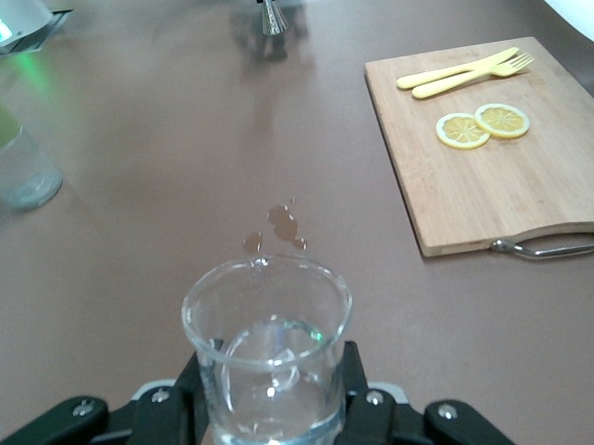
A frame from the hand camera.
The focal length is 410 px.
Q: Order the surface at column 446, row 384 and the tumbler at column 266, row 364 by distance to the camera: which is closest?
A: the tumbler at column 266, row 364
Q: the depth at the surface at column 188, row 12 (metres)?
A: about 0.828 metres
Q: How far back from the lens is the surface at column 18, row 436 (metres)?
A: about 0.101 metres
